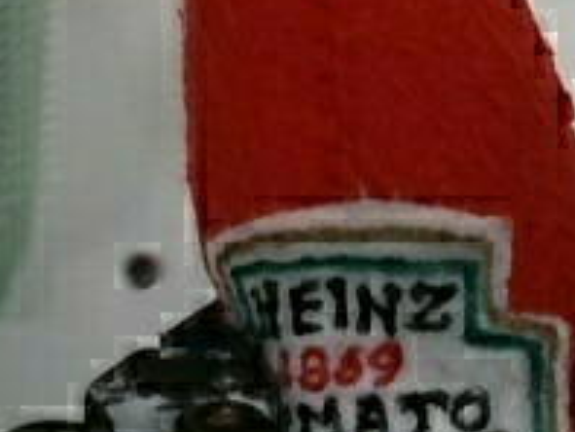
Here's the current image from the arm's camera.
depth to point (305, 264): 5.0 in
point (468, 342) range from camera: 5.1 in
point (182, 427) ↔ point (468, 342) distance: 1.7 in
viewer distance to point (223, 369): 5.0 in
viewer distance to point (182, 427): 4.3 in
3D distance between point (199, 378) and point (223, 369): 0.2 in
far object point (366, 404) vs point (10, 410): point (10, 410)
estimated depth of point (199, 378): 4.8 in
